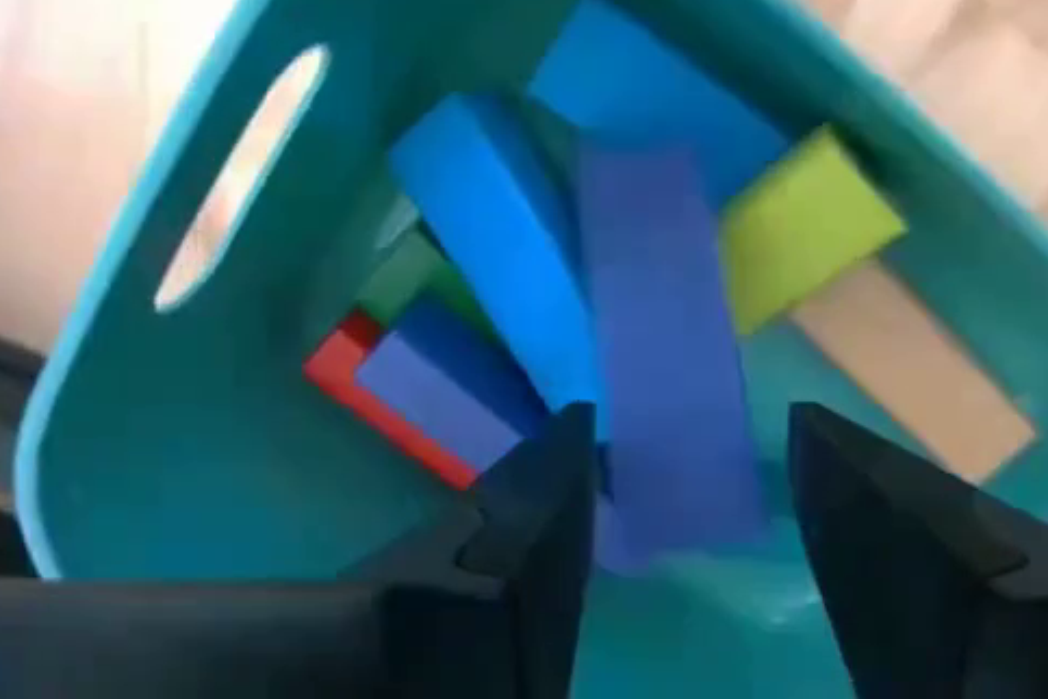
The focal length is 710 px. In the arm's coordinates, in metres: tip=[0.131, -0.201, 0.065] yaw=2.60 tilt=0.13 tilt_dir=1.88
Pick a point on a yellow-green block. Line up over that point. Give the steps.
Yellow-green block: pixel (810, 226)
Where the gripper would land: (685, 438)
Gap right in the picture ≈ 0.028 m
Gap up in the picture ≈ 0.024 m
Picture right, in the arm's axes = (cos(yaw), sin(yaw)) = (cos(2.60), sin(2.60)) = (-0.857, 0.516)
Picture up, in the arm's axes = (-sin(yaw), cos(yaw)) = (-0.516, -0.857)
Move = gap right × picture right + gap up × picture up = 0.028 × (-0.857, 0.516) + 0.024 × (-0.516, -0.857) = (-0.036, -0.006) m
New position = tip + move = (0.131, -0.201) + (-0.036, -0.006) = (0.095, -0.207) m
Distance to move = √((-0.036)² + (-0.006)²) = 0.036 m
Already lined up (within 0.02 m)? 0.036 ≥ 0.02, so no
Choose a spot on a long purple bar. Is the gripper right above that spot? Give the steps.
Long purple bar: pixel (669, 331)
Where the gripper would land: (685, 438)
Gap right in the picture ≈ -0.003 m
Gap up in the picture ≈ 0.016 m
Picture right, in the arm's axes = (cos(yaw), sin(yaw)) = (cos(2.60), sin(2.60)) = (-0.857, 0.516)
Picture up, in the arm's axes = (-sin(yaw), cos(yaw)) = (-0.516, -0.857)
Move = gap right × picture right + gap up × picture up = -0.003 × (-0.857, 0.516) + 0.016 × (-0.516, -0.857) = (-0.006, -0.015) m
New position = tip + move = (0.131, -0.201) + (-0.006, -0.015) = (0.125, -0.216) m
Distance to move = √((-0.006)² + (-0.015)²) = 0.016 m
Lined up (within 0.02 m)? 0.016 < 0.02, so yes
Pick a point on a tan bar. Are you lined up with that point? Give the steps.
Tan bar: pixel (923, 378)
Where the gripper would land: (685, 438)
Gap right in the picture ≈ 0.075 m
Gap up in the picture ≈ -0.030 m, ignoring height (the point only appears above the landing spot because of the viewpoint)
Picture right, in the arm's axes = (cos(yaw), sin(yaw)) = (cos(2.60), sin(2.60)) = (-0.857, 0.516)
Picture up, in the arm's axes = (-sin(yaw), cos(yaw)) = (-0.516, -0.857)
Move = gap right × picture right + gap up × picture up = 0.075 × (-0.857, 0.516) + (-0.030) × (-0.516, -0.857) = (-0.049, 0.064) m
New position = tip + move = (0.131, -0.201) + (-0.049, 0.064) = (0.082, -0.137) m
Distance to move = √((-0.049)² + 0.064²) = 0.081 m
Lined up (within 0.02 m)? 0.081 ≥ 0.02, so no
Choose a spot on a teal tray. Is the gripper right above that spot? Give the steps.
Teal tray: pixel (161, 417)
Where the gripper would land: (685, 438)
Gap right in the picture ≈ -0.090 m
Gap up in the picture ≈ -0.004 m
Picture right, in the arm's axes = (cos(yaw), sin(yaw)) = (cos(2.60), sin(2.60)) = (-0.857, 0.516)
Picture up, in the arm's axes = (-sin(yaw), cos(yaw)) = (-0.516, -0.857)
Move = gap right × picture right + gap up × picture up = -0.090 × (-0.857, 0.516) + (-0.004) × (-0.516, -0.857) = (0.079, -0.043) m
New position = tip + move = (0.131, -0.201) + (0.079, -0.043) = (0.210, -0.244) m
Distance to move = √(0.079² + (-0.043)²) = 0.090 m
Lined up (within 0.02 m)? 0.090 ≥ 0.02, so no
